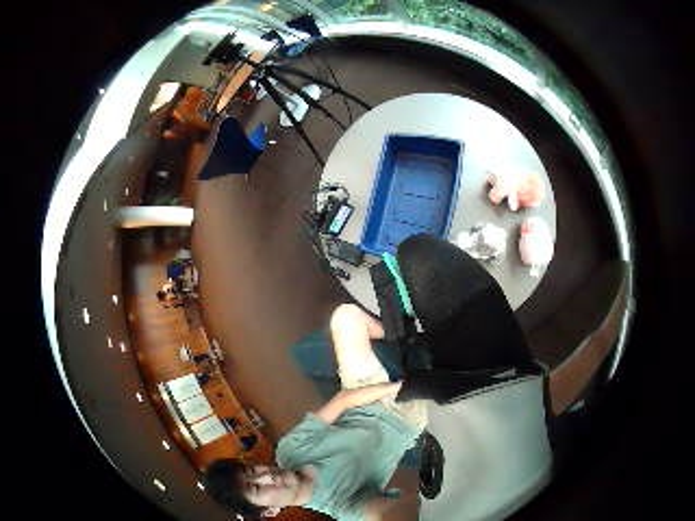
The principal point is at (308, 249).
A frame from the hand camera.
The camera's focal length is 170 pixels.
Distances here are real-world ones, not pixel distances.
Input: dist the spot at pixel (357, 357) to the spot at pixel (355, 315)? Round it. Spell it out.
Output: Sixteen centimetres
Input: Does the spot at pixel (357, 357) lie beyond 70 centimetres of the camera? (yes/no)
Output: No
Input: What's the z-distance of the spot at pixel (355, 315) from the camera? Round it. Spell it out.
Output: Fifty-nine centimetres
